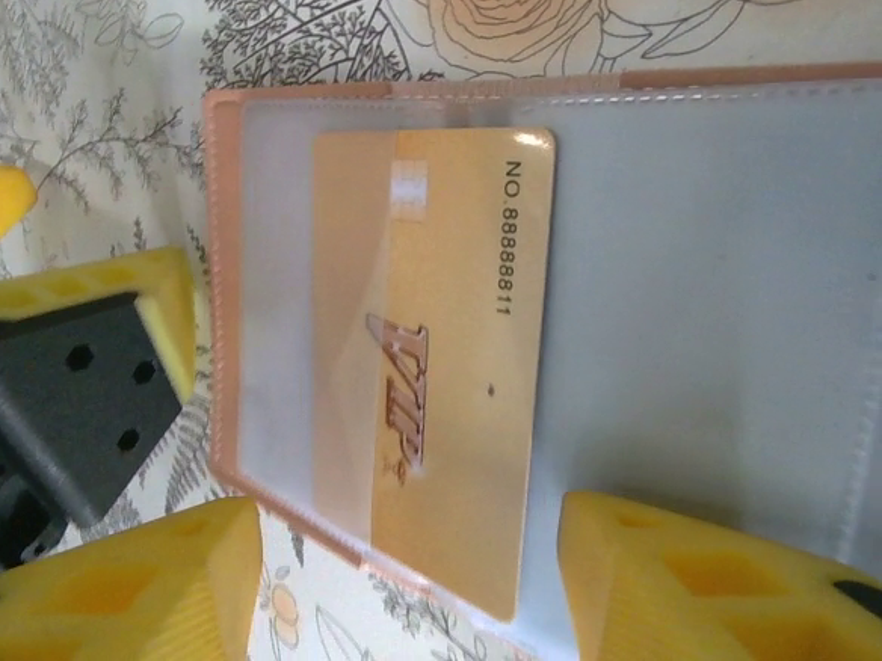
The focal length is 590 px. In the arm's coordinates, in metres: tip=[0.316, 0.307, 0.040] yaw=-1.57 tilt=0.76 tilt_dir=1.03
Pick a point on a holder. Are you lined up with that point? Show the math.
Holder: pixel (701, 282)
Where the gripper would land, going straight down: (481, 481)
Gap right in the picture ≈ 0.037 m
Gap up in the picture ≈ 0.038 m
Picture right, in the arm's axes = (cos(yaw), sin(yaw)) = (cos(-1.57), sin(-1.57)) = (0.001, -1.000)
Picture up, in the arm's axes = (-sin(yaw), cos(yaw)) = (1.000, 0.001)
Move = gap right × picture right + gap up × picture up = 0.037 × (0.001, -1.000) + 0.038 × (1.000, 0.001) = (0.038, -0.037) m
Target = tip + move = (0.316, 0.307) + (0.038, -0.037) = (0.354, 0.270) m
Distance to move = √(0.038² + (-0.037)²) = 0.053 m
Lined up (within 0.02 m)? 0.053 ≥ 0.02, so no
